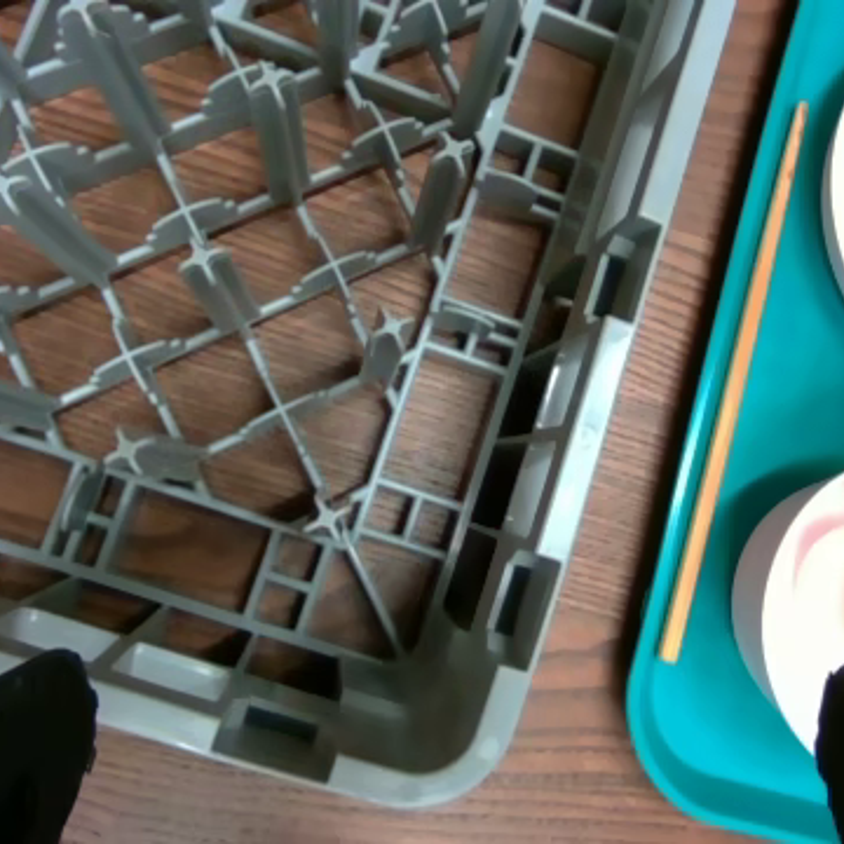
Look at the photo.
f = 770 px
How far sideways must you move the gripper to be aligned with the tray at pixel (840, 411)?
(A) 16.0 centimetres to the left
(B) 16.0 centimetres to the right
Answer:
(B)
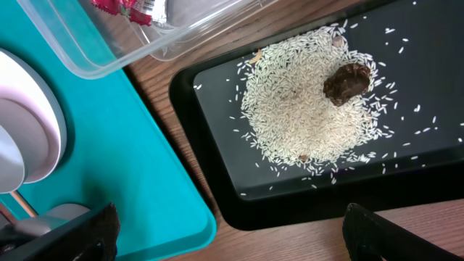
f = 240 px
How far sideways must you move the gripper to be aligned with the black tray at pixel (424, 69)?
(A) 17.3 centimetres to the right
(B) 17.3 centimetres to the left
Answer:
(A)
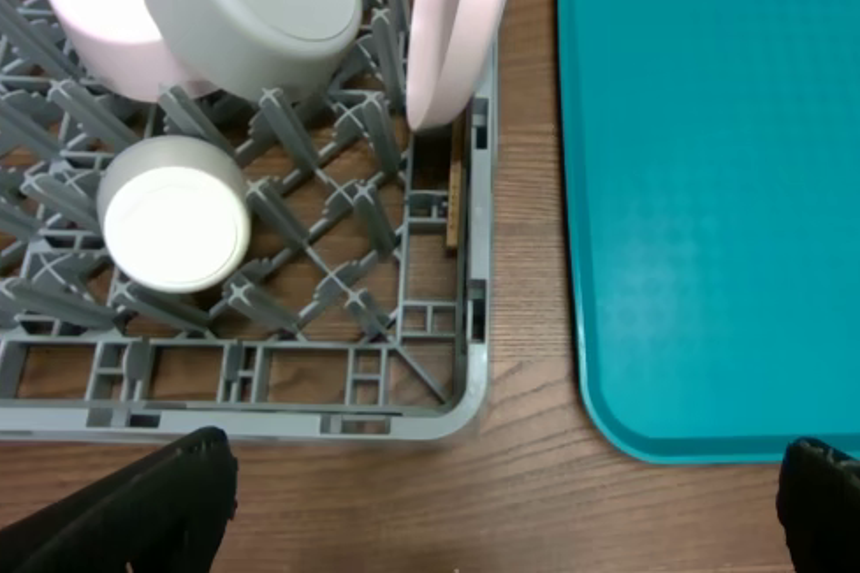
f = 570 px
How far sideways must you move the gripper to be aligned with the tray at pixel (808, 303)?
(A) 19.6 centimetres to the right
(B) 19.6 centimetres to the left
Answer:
(A)
